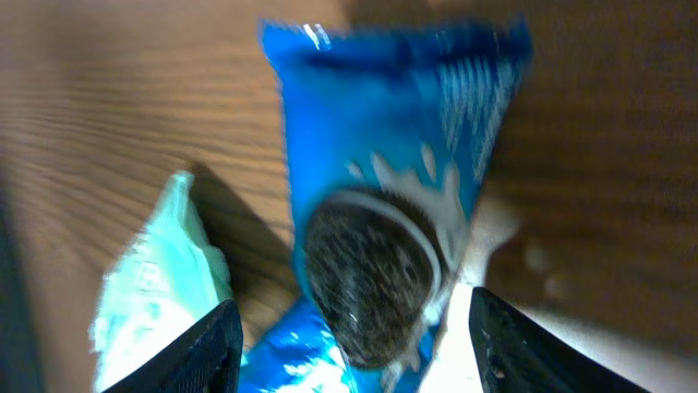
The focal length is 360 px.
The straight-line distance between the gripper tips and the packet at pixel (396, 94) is 6.1 cm.
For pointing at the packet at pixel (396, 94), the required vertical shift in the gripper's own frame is up.
